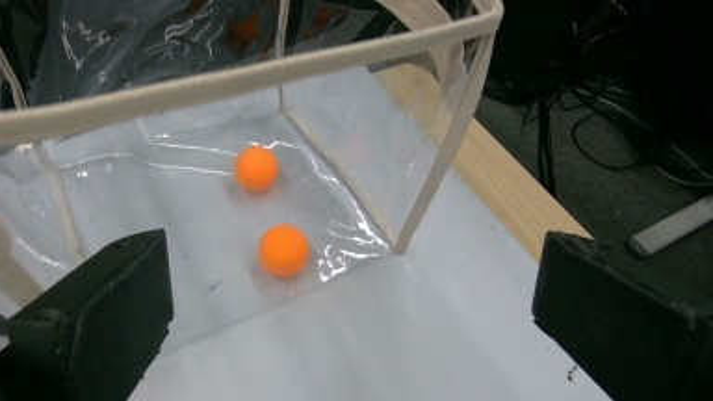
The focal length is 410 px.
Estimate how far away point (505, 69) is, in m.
1.48
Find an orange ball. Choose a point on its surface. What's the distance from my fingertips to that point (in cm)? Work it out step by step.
Where the fingertips would meet: at (350, 245), depth ≈ 11.2 cm
Orange ball: at (285, 251), depth ≈ 30.3 cm
Ahead = object depth - fingertip depth = 30.3 - 11.2 = 19.1 cm
Right of the fingertips ≈ -3.4 cm
Down from the fingertips ≈ 1.6 cm
Distance = √(ahead² + right² + down²) = √(19.1² + (-3.4)² + 1.6²) = 19.5 cm
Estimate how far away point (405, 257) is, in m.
0.35
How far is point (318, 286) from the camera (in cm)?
32.8
